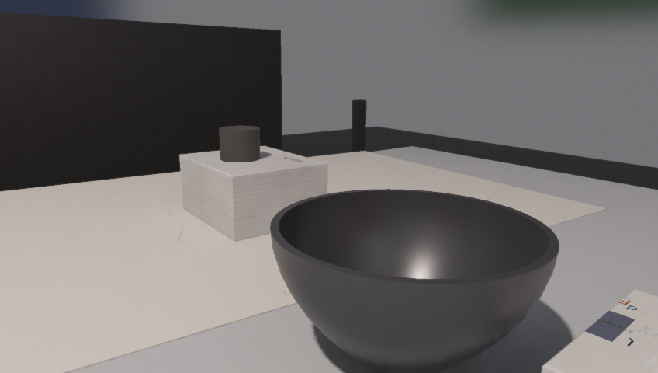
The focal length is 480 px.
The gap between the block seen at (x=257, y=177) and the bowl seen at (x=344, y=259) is 94 mm.
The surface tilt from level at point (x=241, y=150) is 90 deg.
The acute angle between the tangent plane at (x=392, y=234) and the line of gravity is 24 deg.
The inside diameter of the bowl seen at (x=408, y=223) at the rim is 97 mm.
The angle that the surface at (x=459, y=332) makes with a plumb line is 24 deg.
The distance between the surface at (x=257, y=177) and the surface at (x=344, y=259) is 109 mm.
